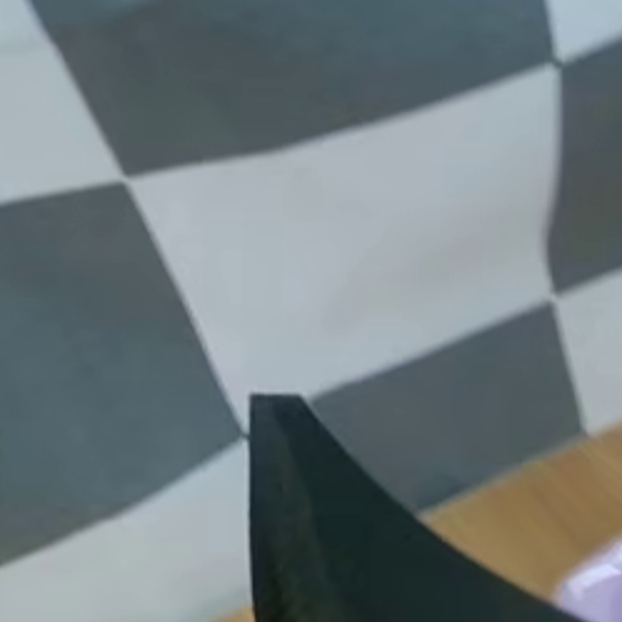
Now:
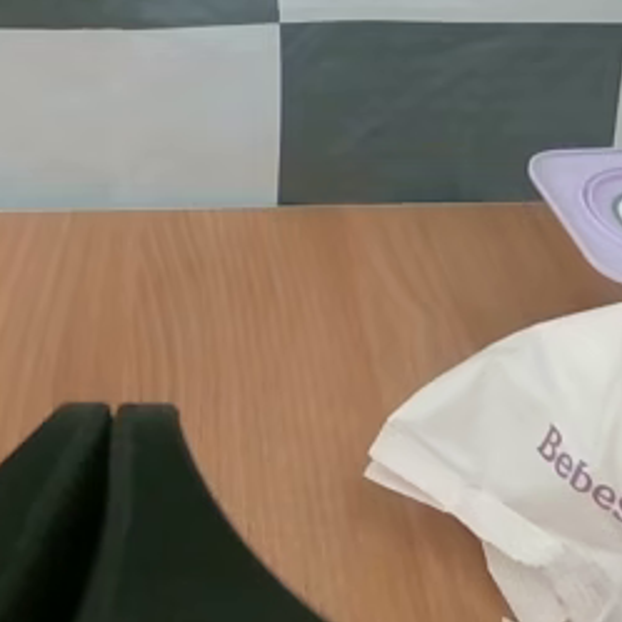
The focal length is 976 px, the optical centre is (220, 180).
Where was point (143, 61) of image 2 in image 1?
[141, 525]
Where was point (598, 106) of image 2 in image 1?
[552, 372]
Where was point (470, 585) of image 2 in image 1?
out of view
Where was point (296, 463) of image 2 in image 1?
out of view
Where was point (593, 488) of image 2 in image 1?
out of view
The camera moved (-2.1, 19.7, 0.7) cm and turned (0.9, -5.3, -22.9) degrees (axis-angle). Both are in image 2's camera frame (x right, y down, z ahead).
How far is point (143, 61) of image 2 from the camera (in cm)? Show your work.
Same point in image 1: (141, 525)
Lens distortion: small
Without the rotation = (141, 525) rotated by (-0.9, 5.3, 22.9) degrees = (99, 498)
Parallax in y = 498 - 61 = 437 px
Pixels from centre = 498 - 180 = 318 px
Depth = (focal length * move down - pixels from centre * move ahead) / parallax = (976 * 19.7 - 318 * 0.7) / 437 = (19227.2 - 222.6) / 437 = 19004.6 / 437 = 43.5 cm
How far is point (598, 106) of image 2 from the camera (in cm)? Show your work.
Same point in image 1: (552, 372)
Lens distortion: small
Without the rotation = (552, 372) rotated by (-0.9, 5.3, 22.9) degrees = (546, 531)
Parallax in y = 531 - 106 = 425 px
Pixels from centre = 531 - 180 = 351 px
Depth = (focal length * move down - pixels from centre * move ahead) / parallax = (976 * 19.7 - 351 * 0.7) / 425 = (19227.2 - 245.7) / 425 = 18981.5 / 425 = 44.7 cm
